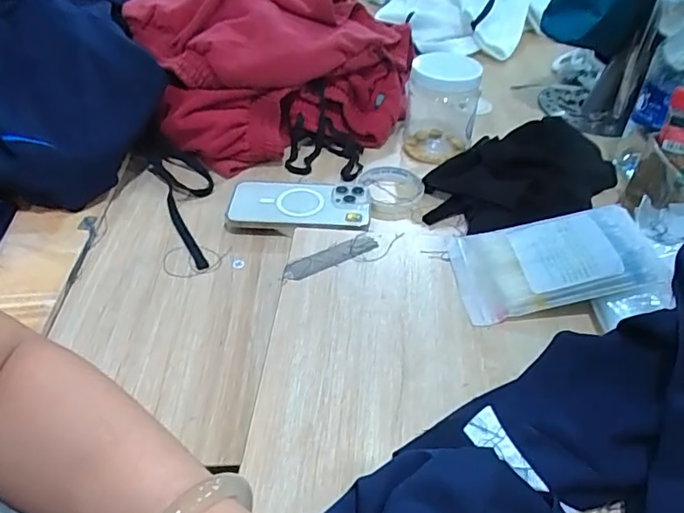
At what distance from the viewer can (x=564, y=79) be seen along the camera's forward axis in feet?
3.043

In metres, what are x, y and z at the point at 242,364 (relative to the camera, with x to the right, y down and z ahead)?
(-0.089, 0.097, 0.486)

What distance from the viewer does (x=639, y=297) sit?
443mm

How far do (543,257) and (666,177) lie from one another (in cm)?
21.1

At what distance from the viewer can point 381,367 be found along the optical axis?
43.3cm

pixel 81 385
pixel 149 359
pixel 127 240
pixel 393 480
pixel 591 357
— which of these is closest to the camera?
pixel 81 385

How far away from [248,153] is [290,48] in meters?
0.148

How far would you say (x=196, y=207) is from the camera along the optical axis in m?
0.644

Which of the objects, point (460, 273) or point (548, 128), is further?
point (548, 128)

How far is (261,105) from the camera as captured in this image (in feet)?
2.303

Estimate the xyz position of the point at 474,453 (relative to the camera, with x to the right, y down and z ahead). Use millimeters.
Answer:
(87, 129, 345)

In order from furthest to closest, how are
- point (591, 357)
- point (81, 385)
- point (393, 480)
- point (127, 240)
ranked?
point (127, 240)
point (591, 357)
point (393, 480)
point (81, 385)

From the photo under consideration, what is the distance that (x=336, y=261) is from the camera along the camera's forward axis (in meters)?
0.522

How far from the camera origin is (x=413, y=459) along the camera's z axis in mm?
345

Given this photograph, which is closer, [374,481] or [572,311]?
[374,481]

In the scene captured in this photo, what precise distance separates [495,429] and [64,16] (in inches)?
24.96

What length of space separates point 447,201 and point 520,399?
0.316m

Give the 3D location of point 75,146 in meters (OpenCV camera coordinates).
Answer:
(-0.278, -0.116, 0.576)

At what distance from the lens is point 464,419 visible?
15.15 inches

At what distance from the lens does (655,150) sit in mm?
590

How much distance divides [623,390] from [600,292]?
12.1 cm

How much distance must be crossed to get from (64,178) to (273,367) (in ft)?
1.106

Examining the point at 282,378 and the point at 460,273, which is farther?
the point at 460,273
